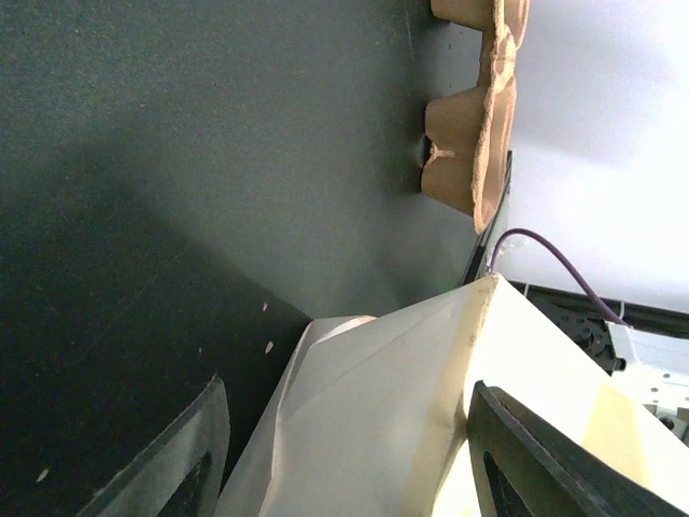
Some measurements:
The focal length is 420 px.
Would you say the point at (384, 493) sits under 8 in away from the camera? True or false? true
When you look at this picture and think about how far things are from the camera, which would you say is nearer, the point at (88, 298) or the point at (308, 38)? Answer in a sentence. Pretty sure it's the point at (88, 298).
In this image, is the point at (584, 214) over 16 in away from the camera? True or false? true
The point at (238, 203) is how far from the camera (inches)? Answer in a sentence. It's 5.2 in away.
Estimate the camera's range to the point at (411, 123). Answer in inches. Answer in a sentence. It's roughly 10.0 in from the lens.
Camera distance of the point at (612, 351) (inches)? Tell me briefly. About 15.4 in from the camera.
